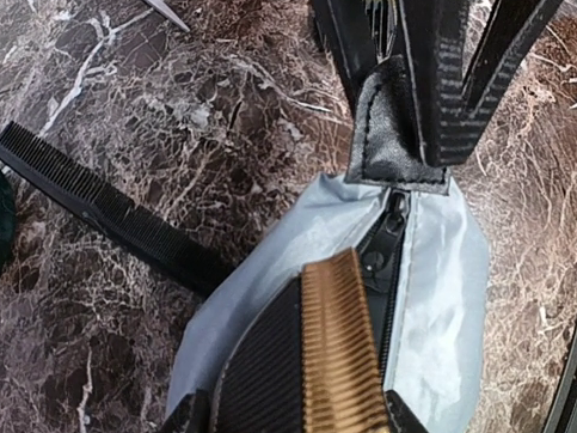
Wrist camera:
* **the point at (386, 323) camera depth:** 0.107 m
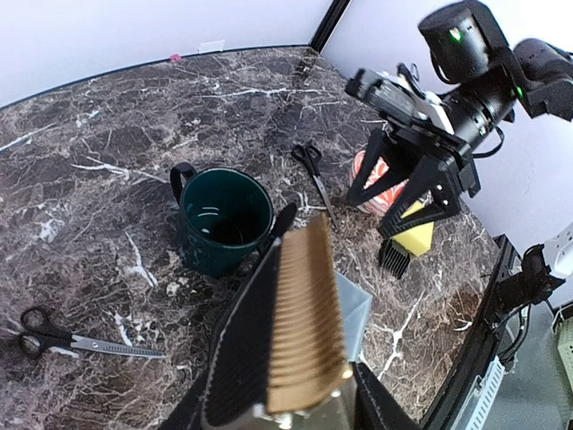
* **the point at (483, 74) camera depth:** 0.225 m
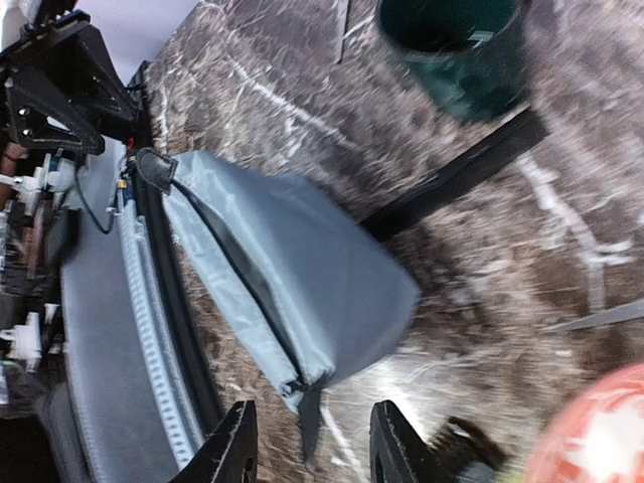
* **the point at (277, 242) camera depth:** 0.181 m
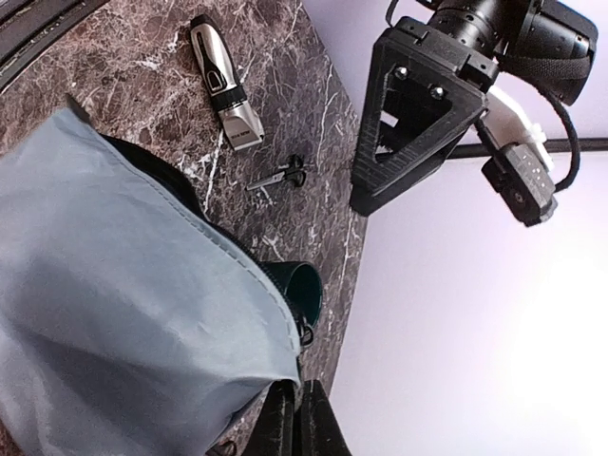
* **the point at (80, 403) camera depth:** 0.144 m
